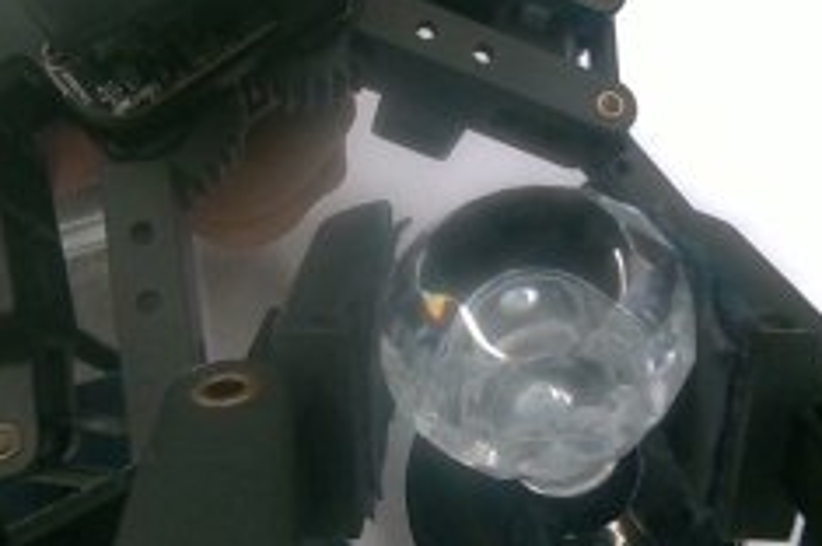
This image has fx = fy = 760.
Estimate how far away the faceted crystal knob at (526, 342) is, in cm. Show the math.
Physical size ~ 3.5 cm
Edge pixels: (429, 440), (647, 222)
Apparent size = sqrt((647 - 429)**2 + (440 - 222)**2) = 308 px
Distance from the camera = focal length * physical size / apparent size = 760 * 3.5 / 308 = 8.6 cm
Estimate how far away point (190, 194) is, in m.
0.120
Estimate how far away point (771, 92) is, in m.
0.279
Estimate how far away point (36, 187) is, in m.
0.114
